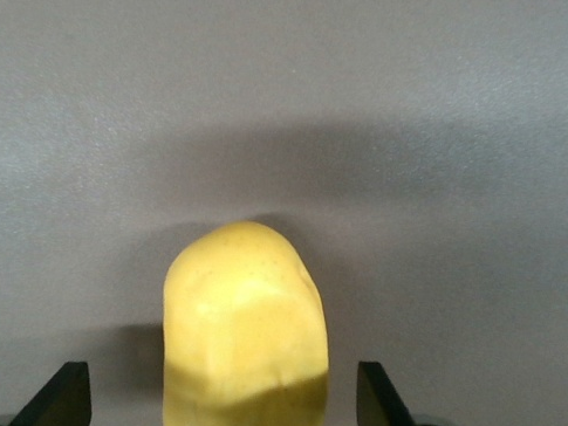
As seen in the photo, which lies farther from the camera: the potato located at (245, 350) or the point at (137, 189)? The point at (137, 189)
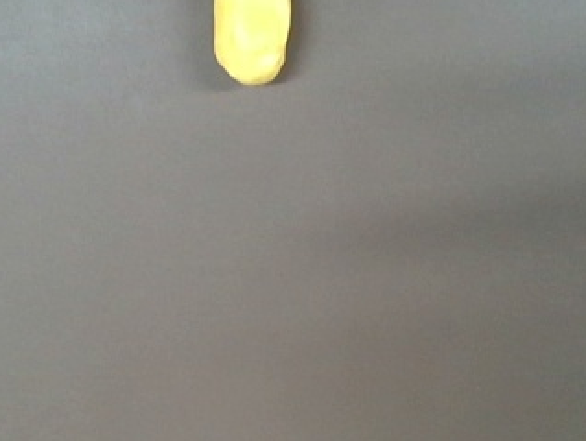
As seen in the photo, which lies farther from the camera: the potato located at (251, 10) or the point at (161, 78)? The point at (161, 78)
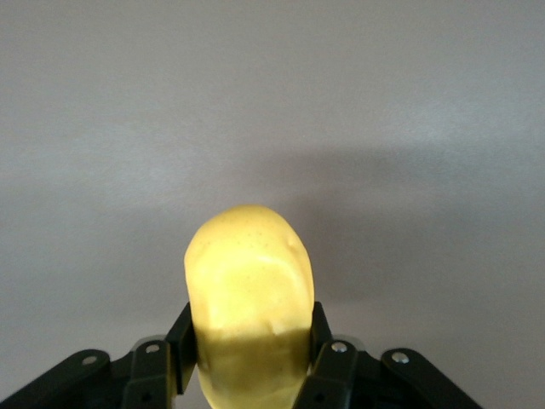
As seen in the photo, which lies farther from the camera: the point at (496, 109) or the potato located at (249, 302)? The point at (496, 109)
